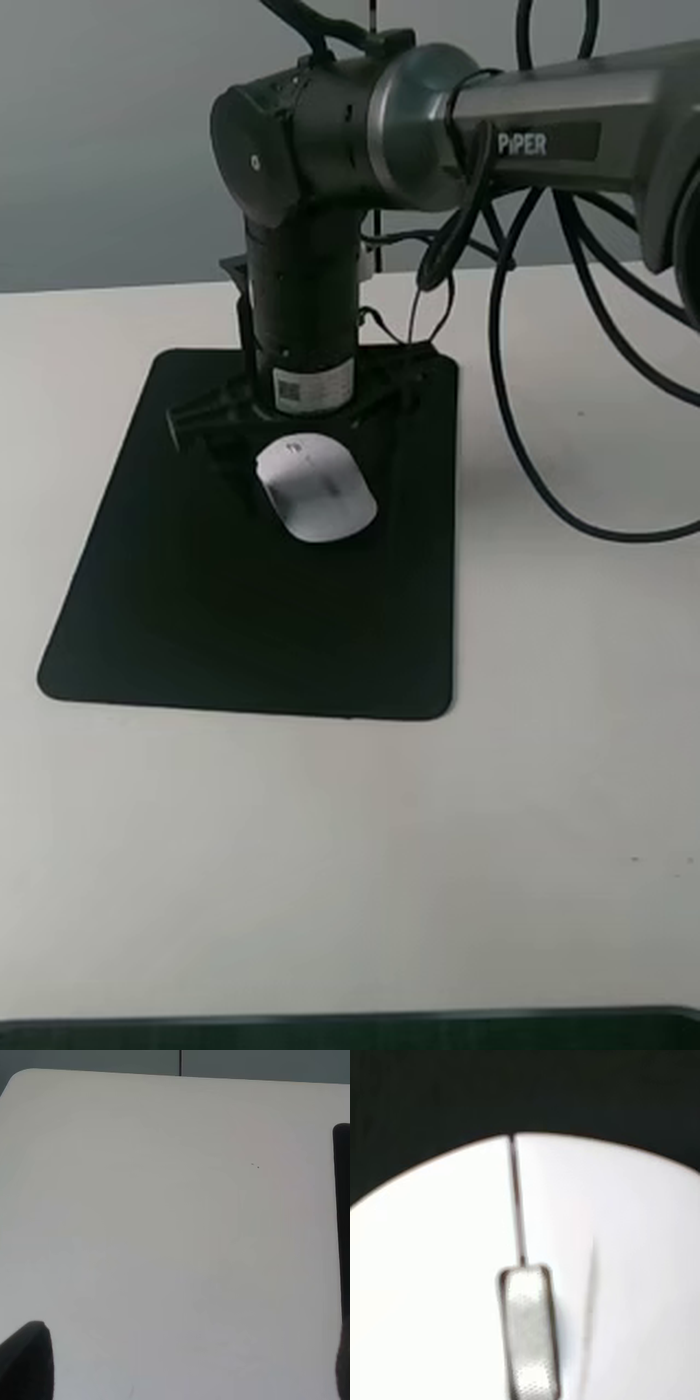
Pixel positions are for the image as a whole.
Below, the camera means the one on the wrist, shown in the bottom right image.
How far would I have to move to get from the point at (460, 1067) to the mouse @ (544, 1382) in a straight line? ~50 mm
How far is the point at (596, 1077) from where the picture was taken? ~118 mm
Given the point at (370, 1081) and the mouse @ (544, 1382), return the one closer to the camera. the mouse @ (544, 1382)
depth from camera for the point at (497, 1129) ~120 mm
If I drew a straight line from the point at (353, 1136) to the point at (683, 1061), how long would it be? ~46 mm
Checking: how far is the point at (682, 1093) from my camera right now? ~119 mm
